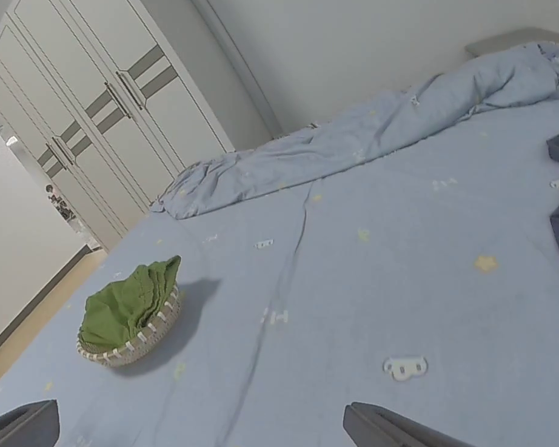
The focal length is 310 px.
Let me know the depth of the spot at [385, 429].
0.075 meters

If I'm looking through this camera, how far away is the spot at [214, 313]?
0.586 meters

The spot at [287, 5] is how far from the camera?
1.559 meters

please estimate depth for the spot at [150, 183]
1.850 meters

